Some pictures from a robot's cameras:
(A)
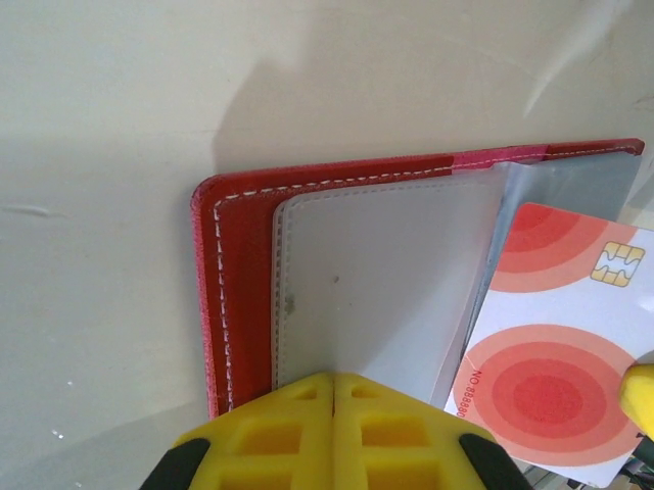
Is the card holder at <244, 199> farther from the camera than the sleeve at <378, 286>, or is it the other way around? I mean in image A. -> the sleeve
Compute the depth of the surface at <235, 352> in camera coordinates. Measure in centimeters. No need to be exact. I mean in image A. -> approximately 7 cm
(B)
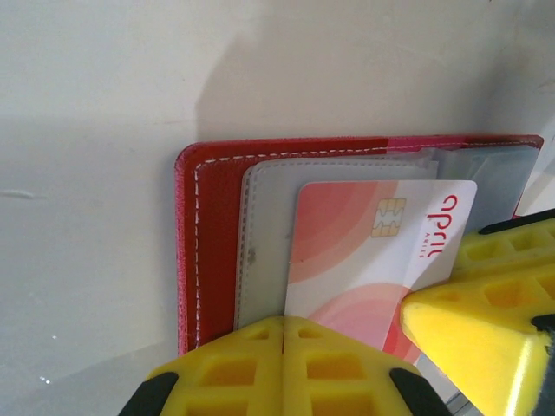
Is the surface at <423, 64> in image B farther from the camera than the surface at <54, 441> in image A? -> yes
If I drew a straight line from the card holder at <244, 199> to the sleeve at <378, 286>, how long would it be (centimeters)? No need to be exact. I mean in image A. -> approximately 4 cm
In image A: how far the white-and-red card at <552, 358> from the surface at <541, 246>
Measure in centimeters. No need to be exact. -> approximately 4 cm
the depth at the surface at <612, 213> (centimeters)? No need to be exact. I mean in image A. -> approximately 14 cm
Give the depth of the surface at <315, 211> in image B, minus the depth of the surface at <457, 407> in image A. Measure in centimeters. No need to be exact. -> -5 cm
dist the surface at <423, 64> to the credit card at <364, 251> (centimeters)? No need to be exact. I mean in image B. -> approximately 5 cm
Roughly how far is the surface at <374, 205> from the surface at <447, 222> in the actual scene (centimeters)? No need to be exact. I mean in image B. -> approximately 3 cm
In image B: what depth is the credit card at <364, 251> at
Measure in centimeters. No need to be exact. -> approximately 9 cm
